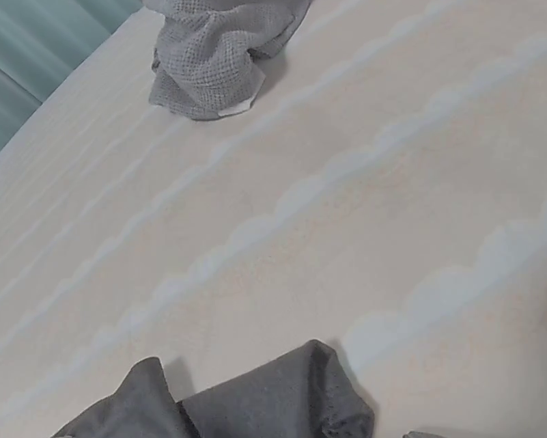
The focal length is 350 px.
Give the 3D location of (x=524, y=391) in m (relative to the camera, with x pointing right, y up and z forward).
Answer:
(0.074, -0.047, 0.084)

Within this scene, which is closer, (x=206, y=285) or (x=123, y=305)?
(x=206, y=285)

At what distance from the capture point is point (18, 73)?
1209mm

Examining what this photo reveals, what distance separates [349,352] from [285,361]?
2.3 centimetres

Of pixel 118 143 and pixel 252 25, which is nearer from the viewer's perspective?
pixel 252 25

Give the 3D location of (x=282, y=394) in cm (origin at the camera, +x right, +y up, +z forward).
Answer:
(0.4, -6.1, 11.4)

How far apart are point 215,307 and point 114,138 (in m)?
0.279

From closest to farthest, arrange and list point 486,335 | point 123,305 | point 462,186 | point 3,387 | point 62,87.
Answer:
point 486,335, point 462,186, point 123,305, point 3,387, point 62,87

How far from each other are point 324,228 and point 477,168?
0.222ft

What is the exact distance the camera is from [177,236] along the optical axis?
0.664 feet

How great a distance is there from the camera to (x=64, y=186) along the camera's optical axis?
14.75 inches

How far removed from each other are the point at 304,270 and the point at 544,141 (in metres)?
0.111

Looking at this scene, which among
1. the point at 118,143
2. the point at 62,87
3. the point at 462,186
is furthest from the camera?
the point at 62,87

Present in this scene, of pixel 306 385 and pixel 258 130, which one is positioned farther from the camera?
pixel 258 130

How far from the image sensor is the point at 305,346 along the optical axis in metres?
0.119

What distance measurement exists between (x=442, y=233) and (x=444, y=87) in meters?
0.083

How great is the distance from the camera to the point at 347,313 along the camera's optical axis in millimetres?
126

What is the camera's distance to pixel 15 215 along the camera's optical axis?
446mm

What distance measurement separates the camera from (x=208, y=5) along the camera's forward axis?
0.753 feet

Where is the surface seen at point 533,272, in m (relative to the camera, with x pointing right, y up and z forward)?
(0.085, -0.015, 0.101)

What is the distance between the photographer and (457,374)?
96 mm

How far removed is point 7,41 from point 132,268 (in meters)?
1.522

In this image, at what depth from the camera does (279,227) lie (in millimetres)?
167
